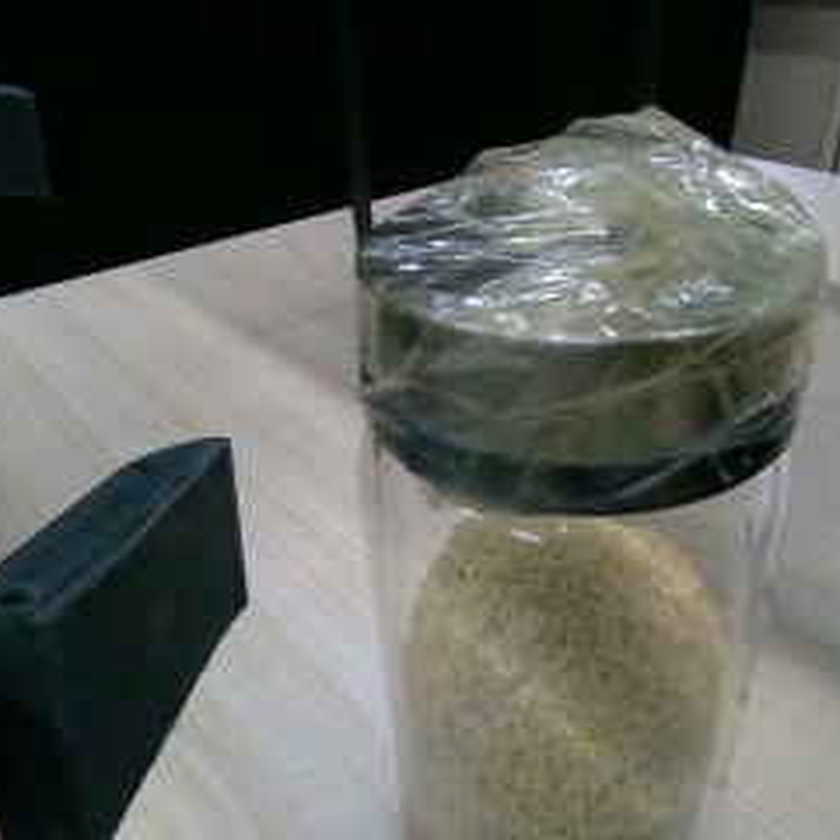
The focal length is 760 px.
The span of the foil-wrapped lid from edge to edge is 4.8 centimeters.
